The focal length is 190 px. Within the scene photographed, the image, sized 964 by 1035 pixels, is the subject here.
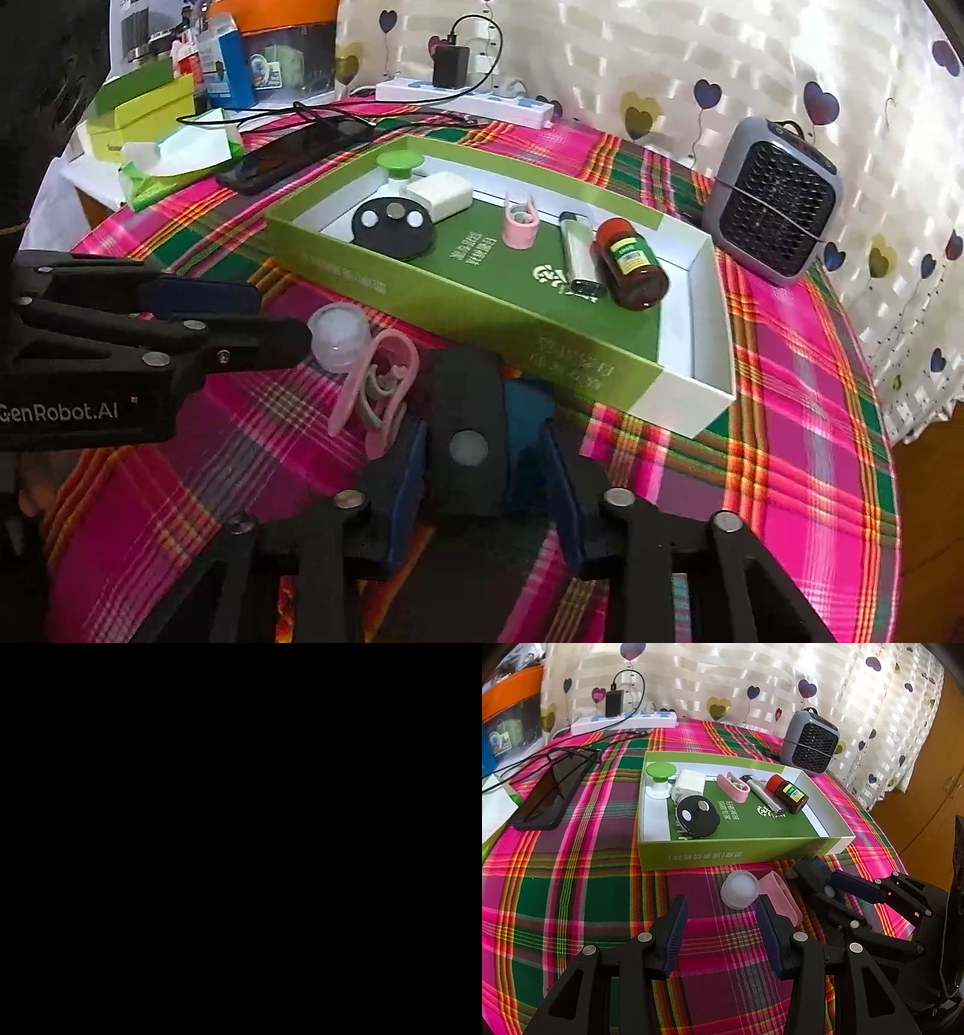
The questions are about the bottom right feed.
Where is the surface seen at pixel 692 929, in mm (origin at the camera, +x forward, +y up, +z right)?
(123, -63, -21)

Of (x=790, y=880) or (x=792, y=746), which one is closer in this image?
(x=790, y=880)

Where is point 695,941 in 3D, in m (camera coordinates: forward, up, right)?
(0.117, -0.070, -0.019)

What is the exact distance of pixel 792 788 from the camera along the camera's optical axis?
0.234 meters

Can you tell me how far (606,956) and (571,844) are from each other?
0.125 meters

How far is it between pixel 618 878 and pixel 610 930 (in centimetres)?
4.1

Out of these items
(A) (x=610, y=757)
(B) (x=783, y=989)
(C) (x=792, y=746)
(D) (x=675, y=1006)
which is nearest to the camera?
(D) (x=675, y=1006)

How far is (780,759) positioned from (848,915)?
327 millimetres

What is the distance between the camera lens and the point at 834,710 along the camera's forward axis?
43.8 centimetres

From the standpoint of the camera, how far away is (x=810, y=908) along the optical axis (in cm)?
15.8

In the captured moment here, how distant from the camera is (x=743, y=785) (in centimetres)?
23.0

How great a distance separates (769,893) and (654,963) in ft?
0.328

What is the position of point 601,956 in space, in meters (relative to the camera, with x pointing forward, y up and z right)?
(0.058, -0.049, -0.052)

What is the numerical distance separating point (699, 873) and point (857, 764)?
3.221ft

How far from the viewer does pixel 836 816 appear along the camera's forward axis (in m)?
0.227

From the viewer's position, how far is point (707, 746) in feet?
1.094

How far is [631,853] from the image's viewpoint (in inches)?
5.85

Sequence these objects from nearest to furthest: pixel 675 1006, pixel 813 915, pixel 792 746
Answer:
pixel 675 1006, pixel 813 915, pixel 792 746

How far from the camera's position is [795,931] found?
0.078m

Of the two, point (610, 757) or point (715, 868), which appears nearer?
point (715, 868)

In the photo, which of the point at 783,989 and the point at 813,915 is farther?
the point at 813,915

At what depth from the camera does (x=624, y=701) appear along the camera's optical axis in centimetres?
36.4

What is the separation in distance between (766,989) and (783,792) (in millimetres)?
220
